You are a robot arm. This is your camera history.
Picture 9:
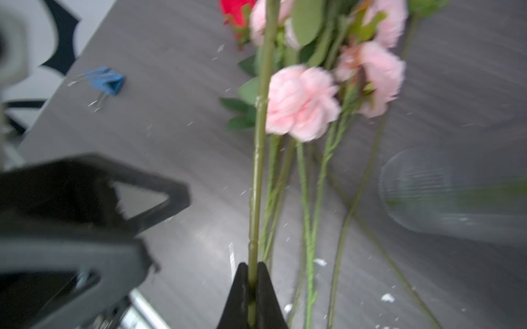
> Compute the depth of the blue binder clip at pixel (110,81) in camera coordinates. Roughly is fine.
31 cm.
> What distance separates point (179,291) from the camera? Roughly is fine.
24 cm.
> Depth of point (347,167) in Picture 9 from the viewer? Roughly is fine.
23 cm.
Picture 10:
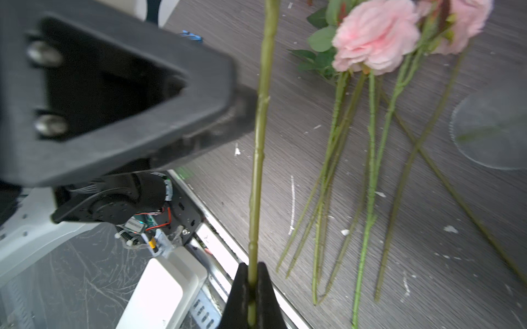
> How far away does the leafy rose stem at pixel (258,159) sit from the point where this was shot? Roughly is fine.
8 cm.
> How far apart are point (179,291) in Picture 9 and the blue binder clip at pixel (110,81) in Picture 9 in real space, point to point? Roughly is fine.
33 cm.
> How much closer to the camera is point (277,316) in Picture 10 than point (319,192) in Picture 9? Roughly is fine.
17 cm.
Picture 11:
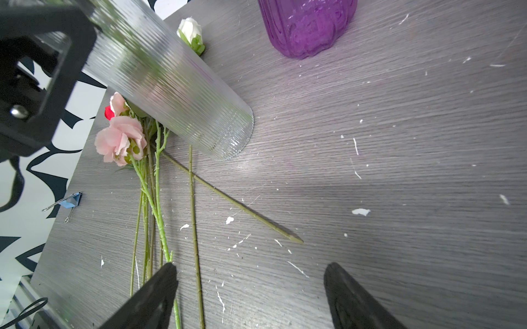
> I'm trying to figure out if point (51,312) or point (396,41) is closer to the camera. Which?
Point (396,41).
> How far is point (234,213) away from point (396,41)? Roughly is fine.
24 cm.
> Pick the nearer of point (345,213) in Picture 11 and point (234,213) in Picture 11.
Point (345,213) in Picture 11.
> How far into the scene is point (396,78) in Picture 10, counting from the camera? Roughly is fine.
25 cm.
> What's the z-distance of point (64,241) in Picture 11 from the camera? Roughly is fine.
43 cm.
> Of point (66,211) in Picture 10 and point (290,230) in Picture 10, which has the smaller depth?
Point (66,211) in Picture 10.
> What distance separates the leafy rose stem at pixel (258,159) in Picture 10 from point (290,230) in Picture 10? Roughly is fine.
21 cm.
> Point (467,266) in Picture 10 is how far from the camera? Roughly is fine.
20 cm.
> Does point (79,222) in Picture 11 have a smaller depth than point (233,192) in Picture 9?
No.
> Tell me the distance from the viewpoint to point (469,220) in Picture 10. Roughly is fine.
20 cm.
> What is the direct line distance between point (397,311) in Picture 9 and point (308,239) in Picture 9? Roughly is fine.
11 cm.
